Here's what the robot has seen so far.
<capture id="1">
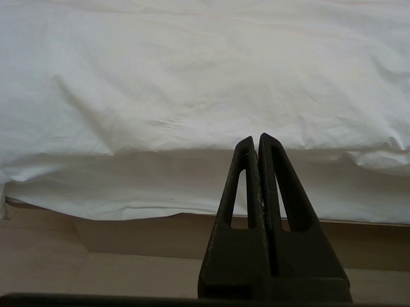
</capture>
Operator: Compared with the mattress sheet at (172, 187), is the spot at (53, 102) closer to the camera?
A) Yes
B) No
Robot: A)
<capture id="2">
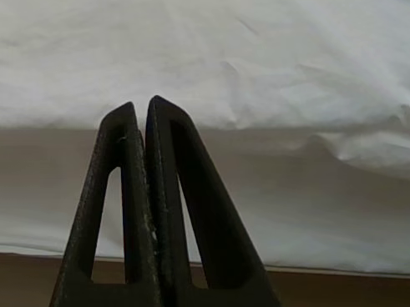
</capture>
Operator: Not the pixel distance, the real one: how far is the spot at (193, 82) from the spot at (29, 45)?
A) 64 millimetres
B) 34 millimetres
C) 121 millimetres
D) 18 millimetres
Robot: C)
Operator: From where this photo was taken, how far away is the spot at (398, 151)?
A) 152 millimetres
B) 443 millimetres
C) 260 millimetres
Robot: B)
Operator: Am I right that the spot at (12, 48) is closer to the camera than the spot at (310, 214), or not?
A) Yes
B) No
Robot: A)
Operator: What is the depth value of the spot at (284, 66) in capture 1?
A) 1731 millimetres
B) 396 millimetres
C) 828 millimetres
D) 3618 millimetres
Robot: B)
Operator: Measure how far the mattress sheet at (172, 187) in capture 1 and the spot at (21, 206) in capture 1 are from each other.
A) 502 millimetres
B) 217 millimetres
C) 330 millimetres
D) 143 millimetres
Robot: C)
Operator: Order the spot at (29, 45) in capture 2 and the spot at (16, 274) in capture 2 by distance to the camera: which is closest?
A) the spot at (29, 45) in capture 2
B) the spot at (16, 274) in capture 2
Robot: A)
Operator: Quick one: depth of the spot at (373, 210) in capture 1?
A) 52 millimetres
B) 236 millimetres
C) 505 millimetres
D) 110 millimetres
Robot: C)
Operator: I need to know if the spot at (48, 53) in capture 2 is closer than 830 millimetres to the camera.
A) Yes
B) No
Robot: A)
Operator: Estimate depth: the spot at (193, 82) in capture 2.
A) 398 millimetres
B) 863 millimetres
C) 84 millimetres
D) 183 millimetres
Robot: A)
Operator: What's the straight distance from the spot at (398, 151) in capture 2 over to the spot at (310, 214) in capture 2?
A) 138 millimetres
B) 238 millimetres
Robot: A)
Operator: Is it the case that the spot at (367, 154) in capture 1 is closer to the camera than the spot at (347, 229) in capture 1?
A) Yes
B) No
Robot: A)
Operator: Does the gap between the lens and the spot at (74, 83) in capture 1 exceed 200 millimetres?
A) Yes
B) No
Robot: A)
